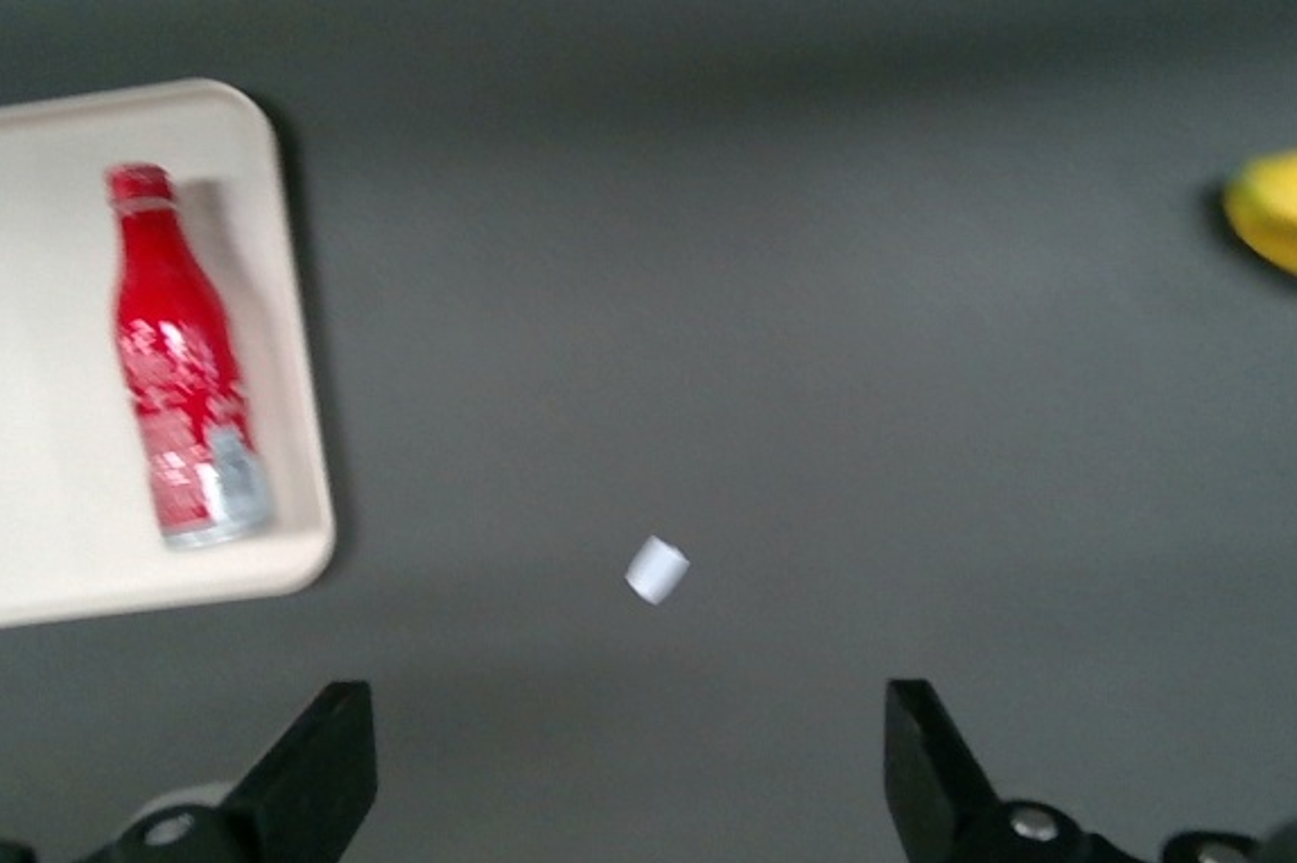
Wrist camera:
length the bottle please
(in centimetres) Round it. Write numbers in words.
twenty centimetres
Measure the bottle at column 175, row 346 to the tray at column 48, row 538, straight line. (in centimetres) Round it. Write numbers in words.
fifteen centimetres
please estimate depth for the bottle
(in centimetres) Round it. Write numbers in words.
forty-three centimetres
